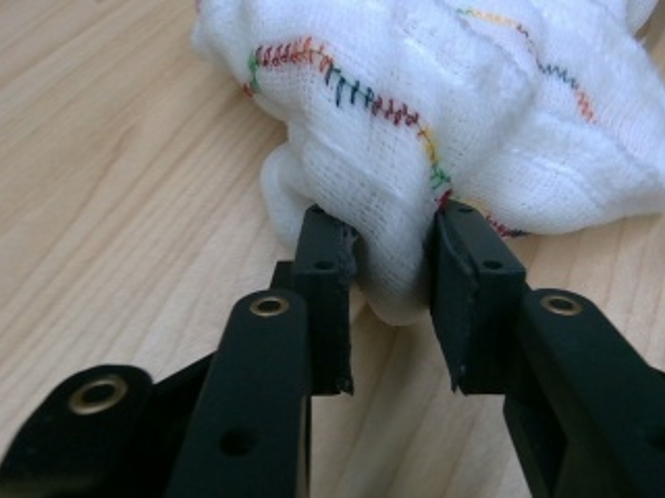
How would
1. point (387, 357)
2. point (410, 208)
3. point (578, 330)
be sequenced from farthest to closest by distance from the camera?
1. point (387, 357)
2. point (410, 208)
3. point (578, 330)

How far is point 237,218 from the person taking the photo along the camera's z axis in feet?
0.445

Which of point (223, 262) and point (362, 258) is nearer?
point (362, 258)

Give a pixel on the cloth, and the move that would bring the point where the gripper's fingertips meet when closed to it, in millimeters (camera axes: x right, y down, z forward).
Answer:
(479, 115), offset (14, -30, -19)

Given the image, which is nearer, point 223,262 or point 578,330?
point 578,330

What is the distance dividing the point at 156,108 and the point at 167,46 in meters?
0.031

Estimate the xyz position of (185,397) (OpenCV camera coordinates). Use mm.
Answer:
(-22, 22, 68)

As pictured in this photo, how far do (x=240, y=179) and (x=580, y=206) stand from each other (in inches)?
3.78

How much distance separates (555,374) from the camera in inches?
2.32

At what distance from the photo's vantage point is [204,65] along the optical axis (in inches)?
6.55

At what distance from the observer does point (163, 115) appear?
0.157 m

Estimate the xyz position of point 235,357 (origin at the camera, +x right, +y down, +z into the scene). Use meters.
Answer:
(-0.013, 0.015, 0.062)

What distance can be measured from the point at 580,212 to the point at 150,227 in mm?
117

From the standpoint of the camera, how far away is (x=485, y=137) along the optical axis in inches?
3.71

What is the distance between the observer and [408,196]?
89 millimetres

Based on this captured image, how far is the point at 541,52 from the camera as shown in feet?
0.349

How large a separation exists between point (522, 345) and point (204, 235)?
9.5cm

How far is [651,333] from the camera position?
110 millimetres
